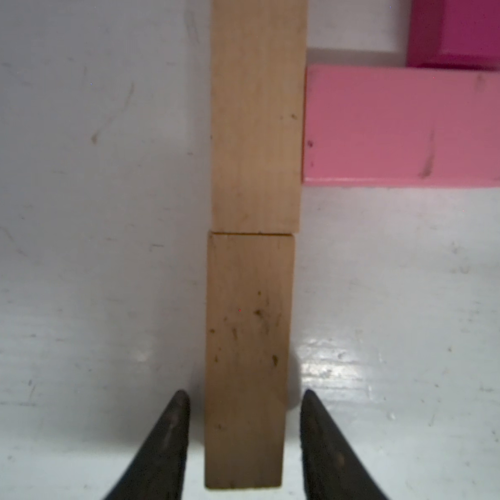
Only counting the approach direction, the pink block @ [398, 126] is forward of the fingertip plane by 1.8 centimeters.
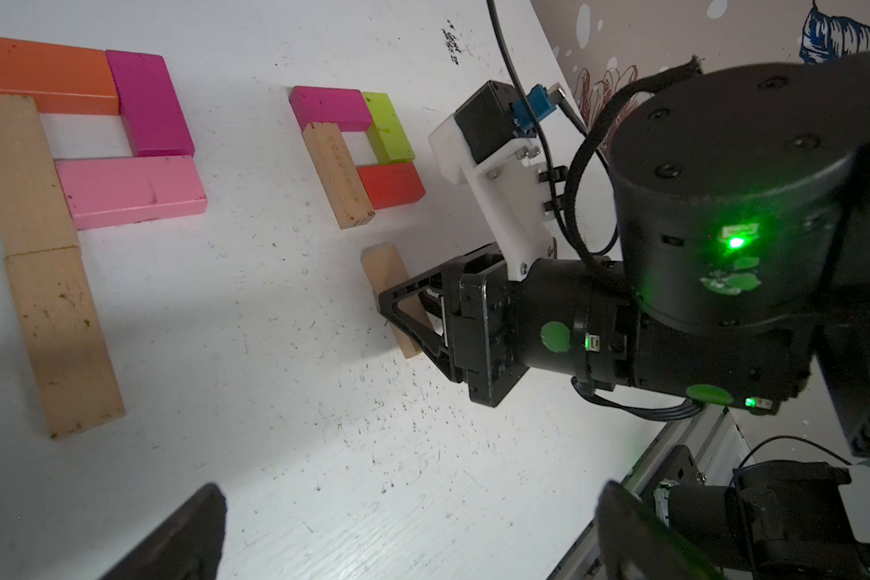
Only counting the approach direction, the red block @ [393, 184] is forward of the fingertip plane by 24.5 centimeters.
